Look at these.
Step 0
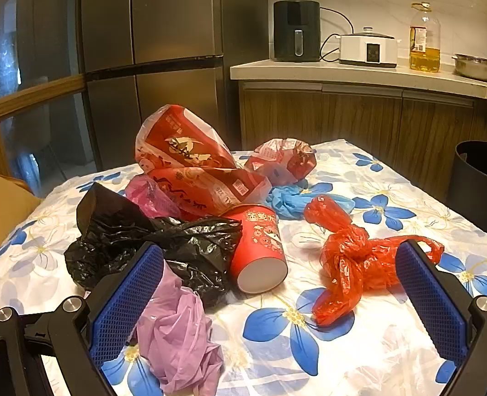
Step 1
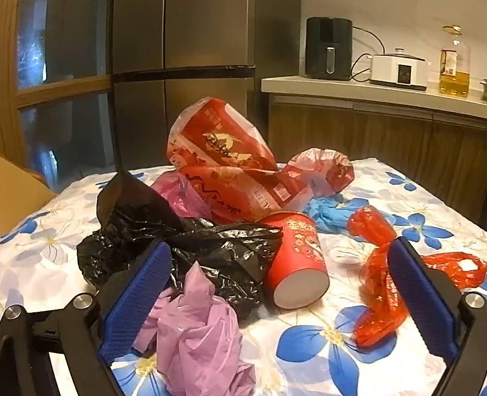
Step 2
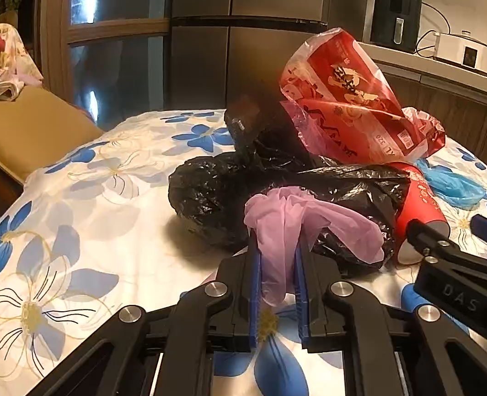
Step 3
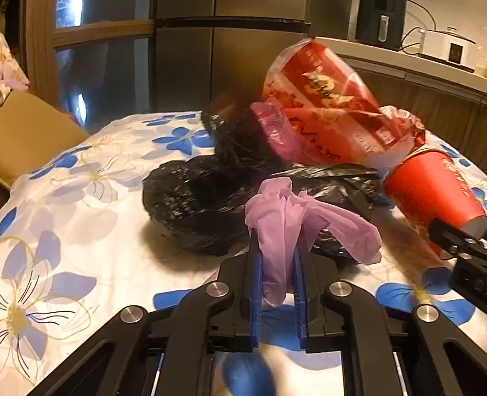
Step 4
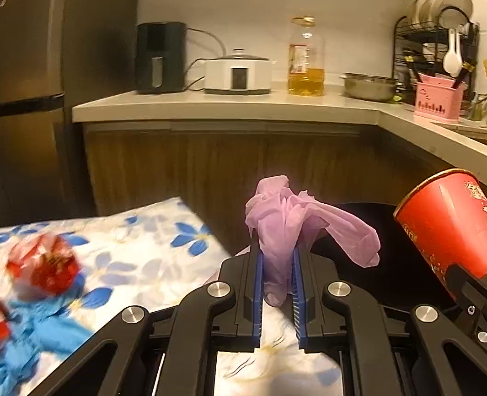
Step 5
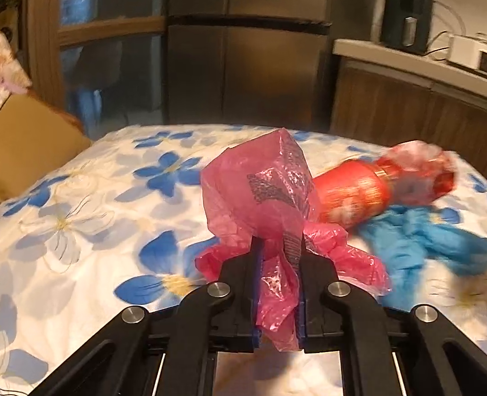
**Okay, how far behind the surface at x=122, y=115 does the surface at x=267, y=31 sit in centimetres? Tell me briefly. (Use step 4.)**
37 cm behind.

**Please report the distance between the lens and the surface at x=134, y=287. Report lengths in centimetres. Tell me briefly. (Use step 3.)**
About 17 cm from the camera.

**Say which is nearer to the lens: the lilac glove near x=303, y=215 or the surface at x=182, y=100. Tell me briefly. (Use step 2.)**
The lilac glove near x=303, y=215 is closer.

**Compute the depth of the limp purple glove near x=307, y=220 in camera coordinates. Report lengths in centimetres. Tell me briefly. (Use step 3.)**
12 cm.

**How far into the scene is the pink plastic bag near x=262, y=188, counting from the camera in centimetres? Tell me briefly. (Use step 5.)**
12 cm from the camera.

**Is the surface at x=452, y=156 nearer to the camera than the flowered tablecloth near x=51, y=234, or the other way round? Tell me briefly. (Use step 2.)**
It looks like the flowered tablecloth near x=51, y=234 is nearer.

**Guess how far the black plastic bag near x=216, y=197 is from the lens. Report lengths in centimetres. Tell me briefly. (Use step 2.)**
Roughly 18 cm.

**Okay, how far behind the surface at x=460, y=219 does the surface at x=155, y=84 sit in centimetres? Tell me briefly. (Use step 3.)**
I'd say 107 cm.

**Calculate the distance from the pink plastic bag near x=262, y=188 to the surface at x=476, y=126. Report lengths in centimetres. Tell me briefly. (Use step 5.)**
Roughly 90 cm in a straight line.

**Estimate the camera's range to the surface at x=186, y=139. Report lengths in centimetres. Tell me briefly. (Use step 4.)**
It's roughly 83 cm from the lens.

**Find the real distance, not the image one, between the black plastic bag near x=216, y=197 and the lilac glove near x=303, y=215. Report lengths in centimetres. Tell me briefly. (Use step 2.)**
It comes to 7 cm.

